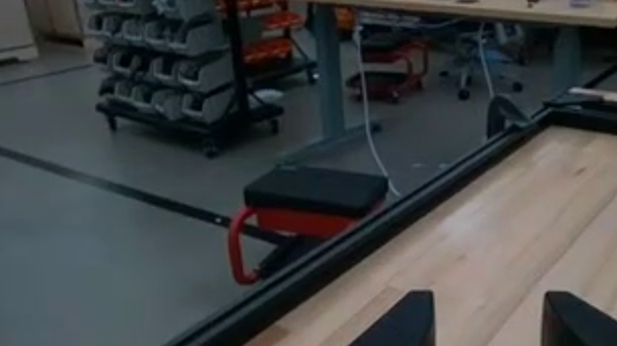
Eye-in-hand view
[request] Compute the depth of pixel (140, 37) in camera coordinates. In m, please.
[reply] 3.782
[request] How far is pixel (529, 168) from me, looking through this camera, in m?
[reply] 0.650
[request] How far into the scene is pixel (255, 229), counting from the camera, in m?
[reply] 2.344
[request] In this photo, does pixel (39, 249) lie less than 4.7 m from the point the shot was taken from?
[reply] yes
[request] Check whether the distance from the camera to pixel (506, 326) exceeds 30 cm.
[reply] yes
